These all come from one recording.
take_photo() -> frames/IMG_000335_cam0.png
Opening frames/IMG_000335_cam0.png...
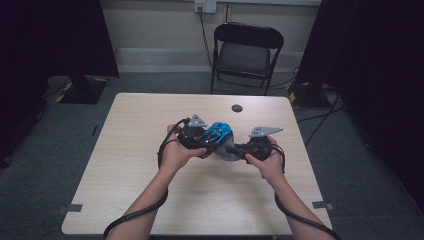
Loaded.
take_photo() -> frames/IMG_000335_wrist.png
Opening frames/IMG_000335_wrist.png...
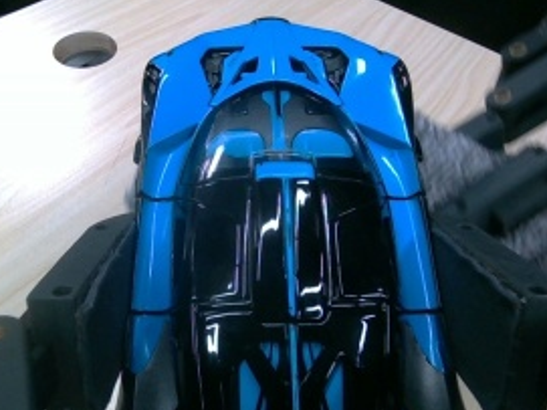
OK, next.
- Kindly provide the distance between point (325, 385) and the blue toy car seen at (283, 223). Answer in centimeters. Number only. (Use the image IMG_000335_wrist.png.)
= 3
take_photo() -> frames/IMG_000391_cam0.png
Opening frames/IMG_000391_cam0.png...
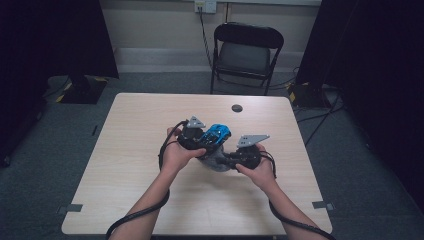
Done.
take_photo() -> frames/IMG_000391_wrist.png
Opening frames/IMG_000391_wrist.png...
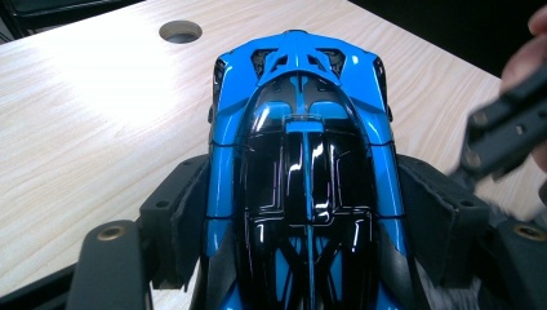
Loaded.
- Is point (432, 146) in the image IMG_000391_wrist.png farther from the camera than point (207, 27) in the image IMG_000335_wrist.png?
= no
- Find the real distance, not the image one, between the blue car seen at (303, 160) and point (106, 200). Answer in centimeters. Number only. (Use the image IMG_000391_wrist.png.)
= 18
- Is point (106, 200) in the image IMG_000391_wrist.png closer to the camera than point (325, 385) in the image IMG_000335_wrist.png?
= no
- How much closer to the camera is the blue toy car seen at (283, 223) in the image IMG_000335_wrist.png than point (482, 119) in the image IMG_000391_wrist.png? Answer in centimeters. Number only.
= 5
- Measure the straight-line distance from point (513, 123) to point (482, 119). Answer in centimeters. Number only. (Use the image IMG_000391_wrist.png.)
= 1
